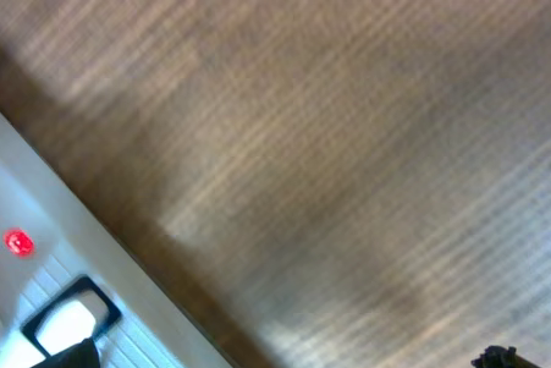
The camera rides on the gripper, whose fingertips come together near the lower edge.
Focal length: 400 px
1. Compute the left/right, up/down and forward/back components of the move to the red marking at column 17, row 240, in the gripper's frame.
The gripper should go 7 cm left, 3 cm up and 1 cm forward.
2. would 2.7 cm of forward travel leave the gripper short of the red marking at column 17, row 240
Nope.
